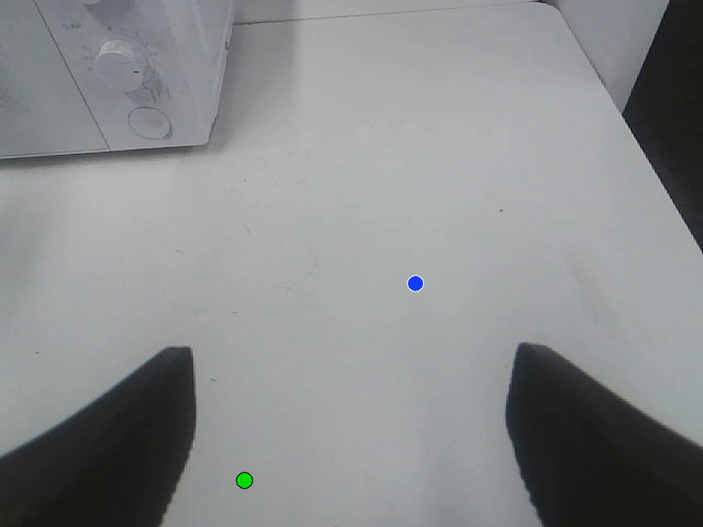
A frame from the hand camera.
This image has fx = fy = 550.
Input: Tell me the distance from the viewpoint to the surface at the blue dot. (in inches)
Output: About 16.6 inches.
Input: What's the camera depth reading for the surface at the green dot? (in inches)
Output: About 13.3 inches.
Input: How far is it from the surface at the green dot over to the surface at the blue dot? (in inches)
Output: About 7.2 inches.
